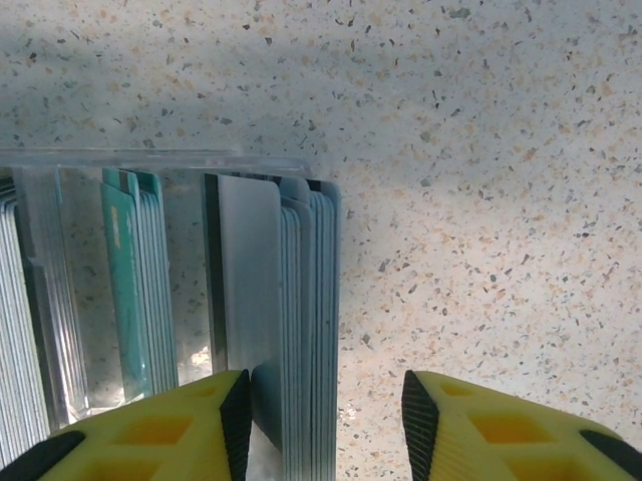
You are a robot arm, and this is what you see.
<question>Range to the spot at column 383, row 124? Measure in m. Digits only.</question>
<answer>0.146</answer>
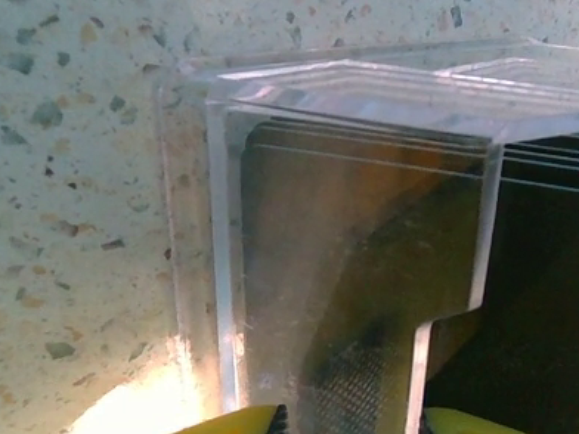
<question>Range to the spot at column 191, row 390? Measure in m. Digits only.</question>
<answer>0.107</answer>
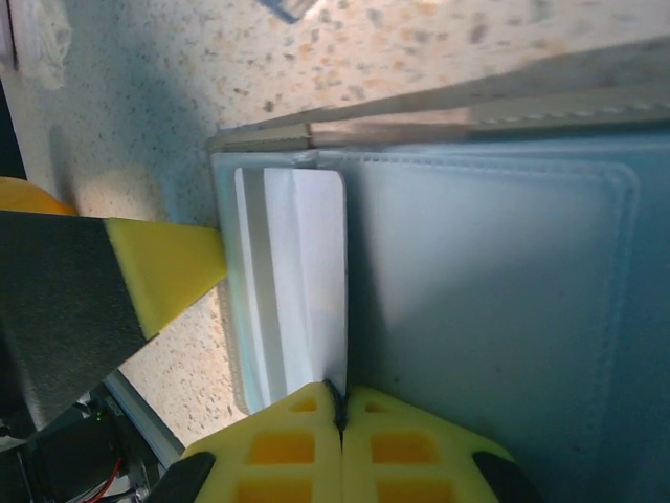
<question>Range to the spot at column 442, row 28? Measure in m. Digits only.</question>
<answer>0.072</answer>
